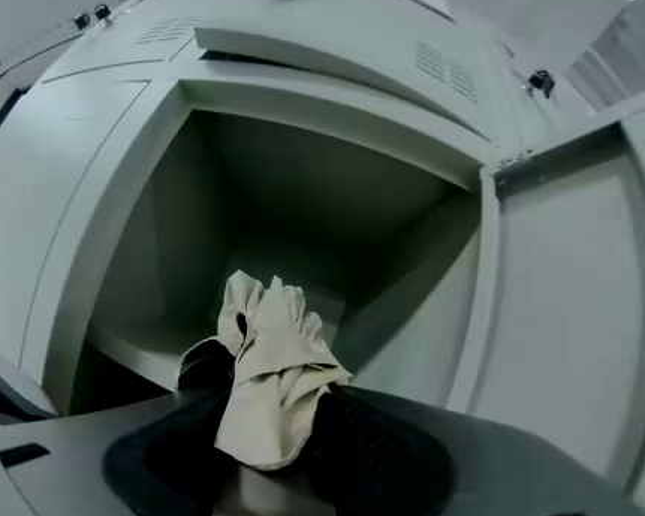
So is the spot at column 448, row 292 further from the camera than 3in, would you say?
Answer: Yes.
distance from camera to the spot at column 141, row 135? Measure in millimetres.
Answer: 116mm.
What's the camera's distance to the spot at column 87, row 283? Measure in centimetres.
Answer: 9.9cm.
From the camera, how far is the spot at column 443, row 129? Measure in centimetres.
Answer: 14.7cm.
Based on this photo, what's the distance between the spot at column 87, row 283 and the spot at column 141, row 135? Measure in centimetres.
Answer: 10.8cm.
